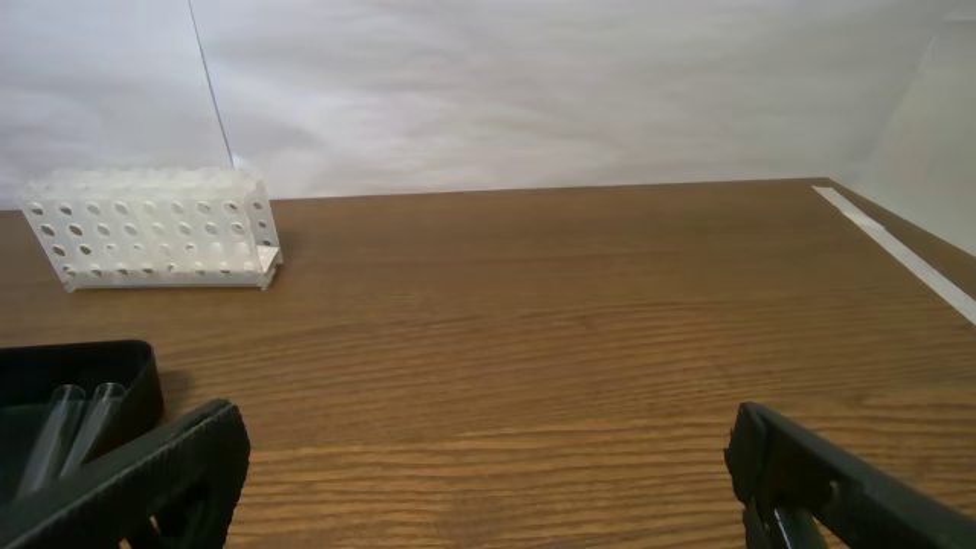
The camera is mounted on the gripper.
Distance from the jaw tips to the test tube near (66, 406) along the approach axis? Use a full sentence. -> Ignoring sideways offset, the test tube near (66, 406) is ahead of the fingertips along the gripper's pointing direction by 133mm.
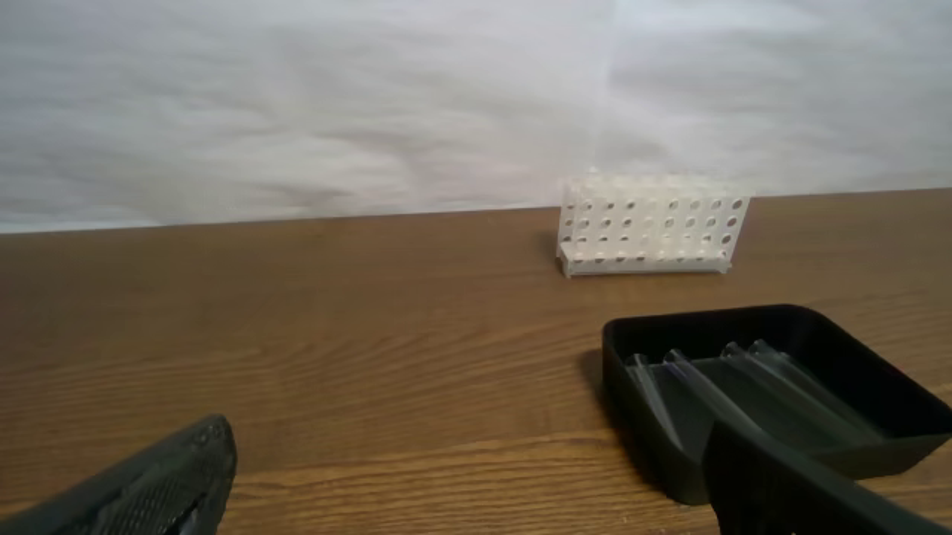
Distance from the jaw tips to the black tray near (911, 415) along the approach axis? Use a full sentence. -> Ignoring sideways offset, the black tray near (911, 415) is ahead of the fingertips along the gripper's pointing direction by 168mm.
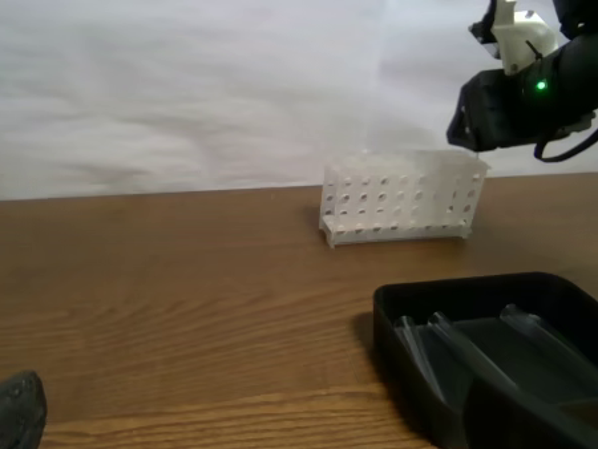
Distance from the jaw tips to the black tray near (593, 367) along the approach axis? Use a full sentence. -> Ignoring sideways offset, the black tray near (593, 367) is ahead of the fingertips along the gripper's pointing direction by 195mm.
